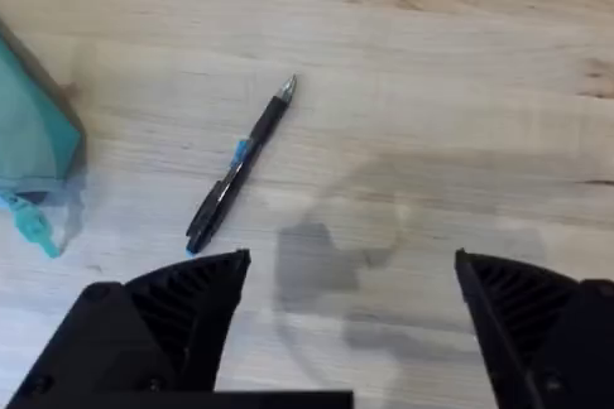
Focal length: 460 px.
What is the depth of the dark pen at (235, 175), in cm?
33.0
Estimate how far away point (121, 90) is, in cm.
33.4
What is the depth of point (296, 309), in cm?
34.1
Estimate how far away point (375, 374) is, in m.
0.342
